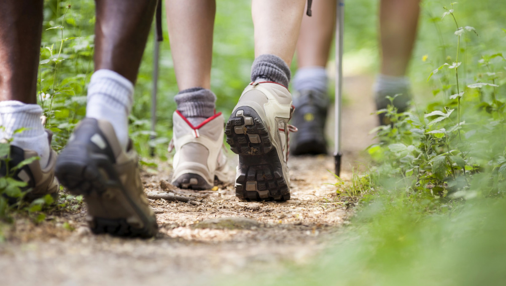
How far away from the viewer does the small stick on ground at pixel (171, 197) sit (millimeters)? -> 1277 mm
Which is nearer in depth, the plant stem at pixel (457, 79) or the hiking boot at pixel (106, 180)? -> the hiking boot
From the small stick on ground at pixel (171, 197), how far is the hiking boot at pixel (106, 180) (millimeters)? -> 393 mm
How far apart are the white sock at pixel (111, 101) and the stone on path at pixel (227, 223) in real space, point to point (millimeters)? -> 287 mm
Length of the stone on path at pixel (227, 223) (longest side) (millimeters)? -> 116 mm
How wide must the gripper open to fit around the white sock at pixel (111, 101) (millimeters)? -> 76 mm
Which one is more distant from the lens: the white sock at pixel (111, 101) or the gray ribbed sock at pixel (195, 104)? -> the gray ribbed sock
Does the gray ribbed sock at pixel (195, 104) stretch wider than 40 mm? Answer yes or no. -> yes
